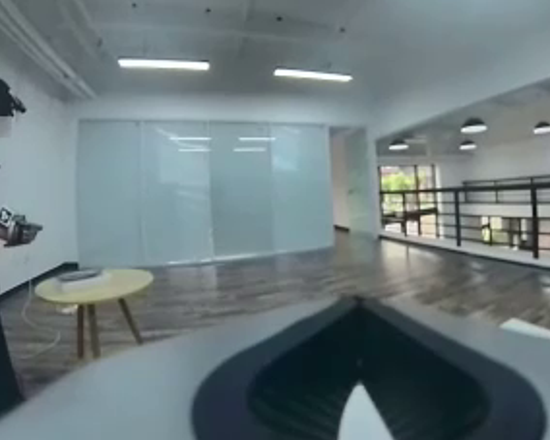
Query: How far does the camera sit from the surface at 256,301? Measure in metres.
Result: 2.942 m.
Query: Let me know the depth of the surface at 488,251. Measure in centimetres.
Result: 322.9 cm.
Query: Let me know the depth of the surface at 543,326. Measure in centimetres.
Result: 148.6 cm.
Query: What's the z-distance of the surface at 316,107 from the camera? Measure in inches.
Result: 191.9 in.
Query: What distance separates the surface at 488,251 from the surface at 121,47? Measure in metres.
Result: 6.040 m.
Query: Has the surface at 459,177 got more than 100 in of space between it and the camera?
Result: Yes.
